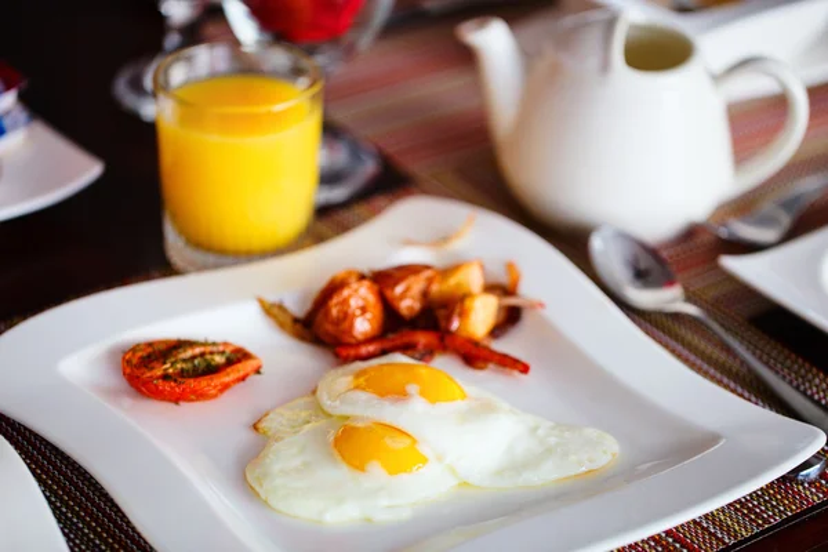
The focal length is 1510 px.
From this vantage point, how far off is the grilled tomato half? About 62.4 centimetres.
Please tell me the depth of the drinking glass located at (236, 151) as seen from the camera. About 69.2 centimetres.
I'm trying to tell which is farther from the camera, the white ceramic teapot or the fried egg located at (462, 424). The white ceramic teapot.
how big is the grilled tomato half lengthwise About 5.7 centimetres.
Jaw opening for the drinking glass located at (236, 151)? About 7.5 centimetres.
